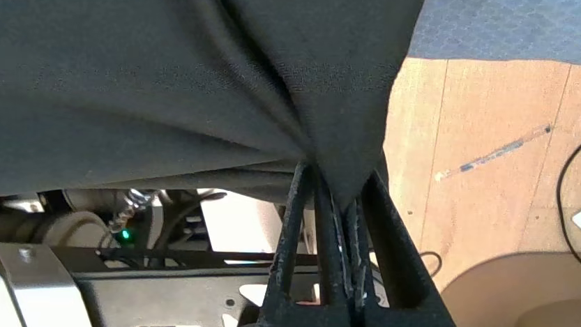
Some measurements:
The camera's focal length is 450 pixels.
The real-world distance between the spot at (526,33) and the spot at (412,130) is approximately 22.3 inches.
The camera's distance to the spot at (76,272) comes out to 12.8 inches.
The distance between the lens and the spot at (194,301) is 12.5 inches.
